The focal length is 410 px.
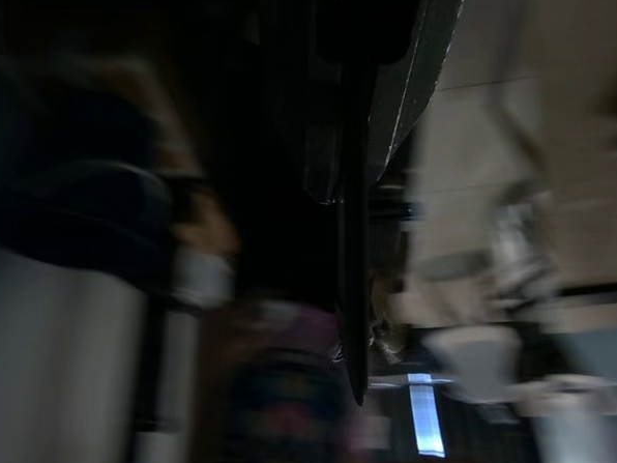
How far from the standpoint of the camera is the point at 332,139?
7.4 centimetres

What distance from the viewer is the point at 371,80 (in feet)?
0.213

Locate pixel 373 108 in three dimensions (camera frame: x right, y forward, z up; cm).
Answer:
(1.1, 6.8, 2.0)

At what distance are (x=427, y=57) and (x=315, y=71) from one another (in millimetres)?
18

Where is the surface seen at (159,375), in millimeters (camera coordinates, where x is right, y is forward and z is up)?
(-303, 820, -294)

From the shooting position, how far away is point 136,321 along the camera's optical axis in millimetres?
808

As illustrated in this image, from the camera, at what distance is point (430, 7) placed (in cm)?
6.0

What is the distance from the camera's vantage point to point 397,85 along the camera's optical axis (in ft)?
0.219

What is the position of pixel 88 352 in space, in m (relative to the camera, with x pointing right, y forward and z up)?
(-0.416, 0.756, -0.229)

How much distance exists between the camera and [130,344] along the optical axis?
0.799m

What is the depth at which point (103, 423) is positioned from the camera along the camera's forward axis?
76.0 centimetres

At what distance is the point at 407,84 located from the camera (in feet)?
0.220

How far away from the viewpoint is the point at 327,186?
8.1 centimetres

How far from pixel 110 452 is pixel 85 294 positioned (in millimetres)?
309
